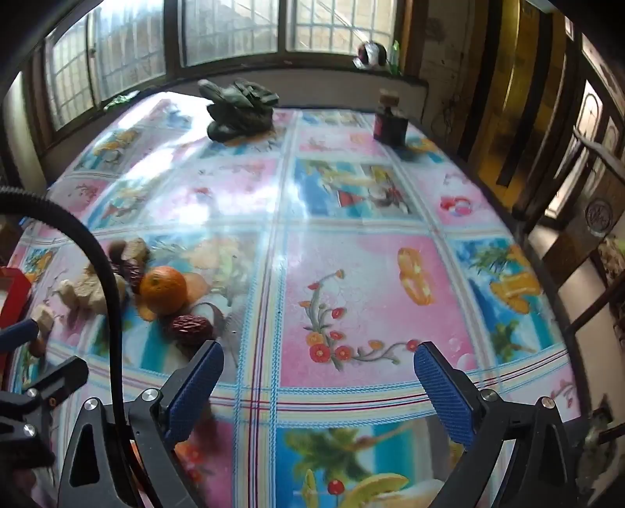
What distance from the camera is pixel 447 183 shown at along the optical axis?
27.4 cm

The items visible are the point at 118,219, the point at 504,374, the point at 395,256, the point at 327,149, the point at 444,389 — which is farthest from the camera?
the point at 327,149

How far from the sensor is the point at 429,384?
0.290 ft

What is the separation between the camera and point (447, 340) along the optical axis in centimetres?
14.1

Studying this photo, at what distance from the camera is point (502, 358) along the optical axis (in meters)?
0.131

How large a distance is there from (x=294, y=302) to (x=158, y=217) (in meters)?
0.178

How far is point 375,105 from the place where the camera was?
100.3 cm

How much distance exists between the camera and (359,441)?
0.104 metres

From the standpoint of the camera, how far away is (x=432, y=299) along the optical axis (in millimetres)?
162

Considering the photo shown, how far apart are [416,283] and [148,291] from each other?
0.620 ft

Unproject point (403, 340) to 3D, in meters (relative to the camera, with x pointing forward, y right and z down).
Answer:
(0.142, 0.057, 0.040)

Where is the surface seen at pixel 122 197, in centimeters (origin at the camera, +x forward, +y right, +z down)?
(24.0, -26.5, -11.1)

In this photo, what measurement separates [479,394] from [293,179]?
260 mm

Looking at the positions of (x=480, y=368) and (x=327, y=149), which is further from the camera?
(x=327, y=149)

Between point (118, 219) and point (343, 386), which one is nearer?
point (343, 386)

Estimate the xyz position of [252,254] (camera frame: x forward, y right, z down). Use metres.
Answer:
(0.182, -0.048, -0.018)

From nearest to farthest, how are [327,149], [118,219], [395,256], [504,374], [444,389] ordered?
[444,389]
[504,374]
[395,256]
[118,219]
[327,149]

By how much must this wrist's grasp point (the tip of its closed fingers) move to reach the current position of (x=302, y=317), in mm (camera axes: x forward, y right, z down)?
(22, -9, -11)

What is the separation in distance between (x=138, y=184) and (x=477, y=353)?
0.430 meters

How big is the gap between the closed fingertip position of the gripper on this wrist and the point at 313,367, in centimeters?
1.5

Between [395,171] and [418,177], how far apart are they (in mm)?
32

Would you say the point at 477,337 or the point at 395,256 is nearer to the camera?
the point at 477,337

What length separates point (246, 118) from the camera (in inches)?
13.00

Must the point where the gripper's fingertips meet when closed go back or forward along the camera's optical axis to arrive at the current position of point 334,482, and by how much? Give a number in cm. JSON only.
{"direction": "back", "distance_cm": 4.0}

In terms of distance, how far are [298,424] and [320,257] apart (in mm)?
118

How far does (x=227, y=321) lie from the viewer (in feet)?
0.480

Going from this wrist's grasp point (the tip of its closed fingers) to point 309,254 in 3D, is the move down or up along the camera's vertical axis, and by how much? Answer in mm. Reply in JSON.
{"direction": "up", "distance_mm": 54}
